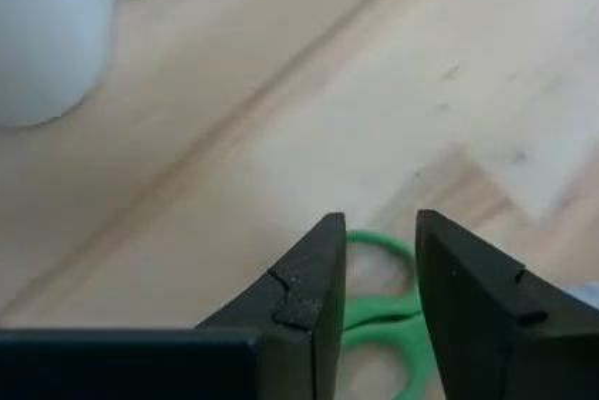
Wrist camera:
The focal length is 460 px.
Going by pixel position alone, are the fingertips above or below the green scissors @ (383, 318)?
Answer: above
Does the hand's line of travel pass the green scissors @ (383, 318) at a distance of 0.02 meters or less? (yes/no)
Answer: no
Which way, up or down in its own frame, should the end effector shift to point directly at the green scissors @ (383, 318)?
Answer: down
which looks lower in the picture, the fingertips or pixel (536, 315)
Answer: pixel (536, 315)
